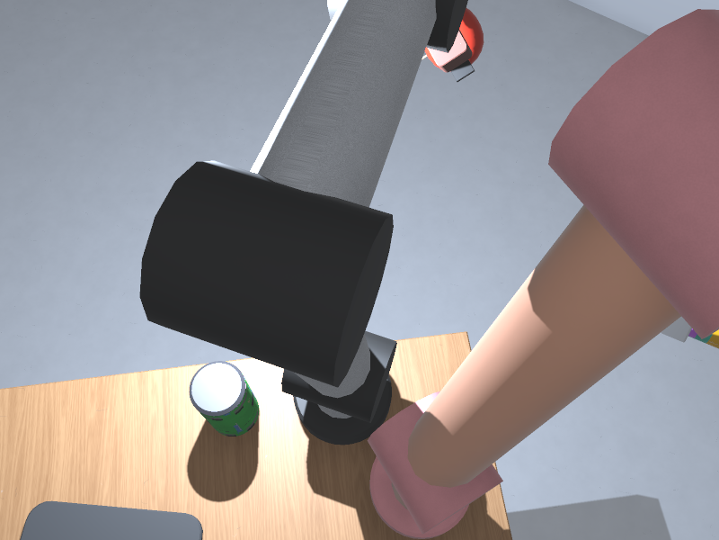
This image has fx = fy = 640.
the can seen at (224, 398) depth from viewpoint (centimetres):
74
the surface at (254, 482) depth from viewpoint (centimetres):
81
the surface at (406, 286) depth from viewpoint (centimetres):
193
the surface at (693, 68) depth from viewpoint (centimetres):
24
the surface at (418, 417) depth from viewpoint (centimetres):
62
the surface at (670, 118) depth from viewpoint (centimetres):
24
